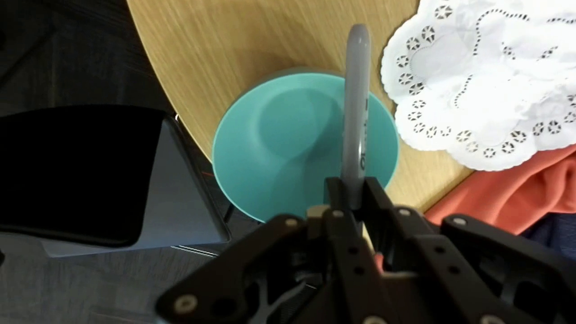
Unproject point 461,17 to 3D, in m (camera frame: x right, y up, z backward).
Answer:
(0.150, 0.129, -0.292)

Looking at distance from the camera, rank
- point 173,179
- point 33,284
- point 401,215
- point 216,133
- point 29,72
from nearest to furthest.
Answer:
point 401,215
point 216,133
point 173,179
point 29,72
point 33,284

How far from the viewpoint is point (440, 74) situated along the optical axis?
0.321 metres

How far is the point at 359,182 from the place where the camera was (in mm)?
158

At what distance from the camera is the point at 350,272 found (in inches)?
3.47

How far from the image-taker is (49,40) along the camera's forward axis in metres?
0.981

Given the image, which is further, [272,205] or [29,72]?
[29,72]

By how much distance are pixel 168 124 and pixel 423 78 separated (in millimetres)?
440

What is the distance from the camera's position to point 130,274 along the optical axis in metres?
1.565

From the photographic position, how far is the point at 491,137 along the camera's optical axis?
0.369m

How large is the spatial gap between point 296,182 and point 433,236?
0.259 metres

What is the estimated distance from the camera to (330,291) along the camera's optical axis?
0.293 ft

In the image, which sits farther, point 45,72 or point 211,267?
point 45,72

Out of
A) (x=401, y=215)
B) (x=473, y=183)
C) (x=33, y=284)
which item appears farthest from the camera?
(x=33, y=284)

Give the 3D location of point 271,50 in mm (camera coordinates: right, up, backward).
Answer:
(-18, 104, -304)

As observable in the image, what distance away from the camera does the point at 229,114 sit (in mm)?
266

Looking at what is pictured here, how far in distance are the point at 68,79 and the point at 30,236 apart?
92.1cm

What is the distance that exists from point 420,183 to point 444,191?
0.127 ft

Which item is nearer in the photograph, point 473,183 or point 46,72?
point 473,183

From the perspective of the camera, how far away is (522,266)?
100 millimetres

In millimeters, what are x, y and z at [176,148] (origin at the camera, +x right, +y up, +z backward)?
(-217, 29, -626)

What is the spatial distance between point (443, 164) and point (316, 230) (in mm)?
325

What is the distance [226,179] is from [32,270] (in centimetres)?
172.6
